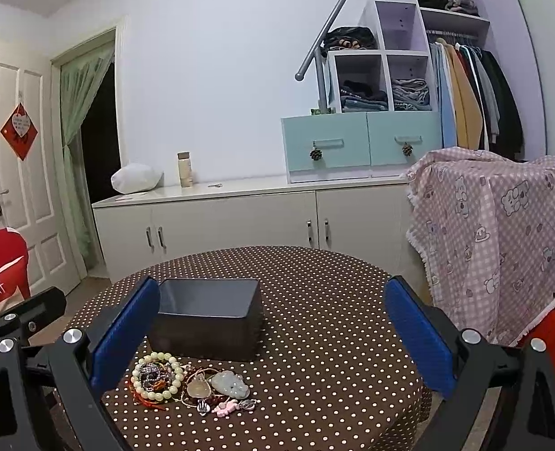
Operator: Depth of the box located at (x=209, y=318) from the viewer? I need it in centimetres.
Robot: ~28 centimetres
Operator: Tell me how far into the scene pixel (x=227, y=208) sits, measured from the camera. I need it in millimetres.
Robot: ~1159 millimetres
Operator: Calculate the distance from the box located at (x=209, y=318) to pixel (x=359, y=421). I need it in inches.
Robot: ~7 inches
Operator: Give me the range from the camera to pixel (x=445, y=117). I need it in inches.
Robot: ~39 inches
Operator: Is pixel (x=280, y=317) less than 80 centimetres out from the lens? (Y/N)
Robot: Y
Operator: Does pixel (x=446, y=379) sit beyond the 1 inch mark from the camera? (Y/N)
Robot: Y
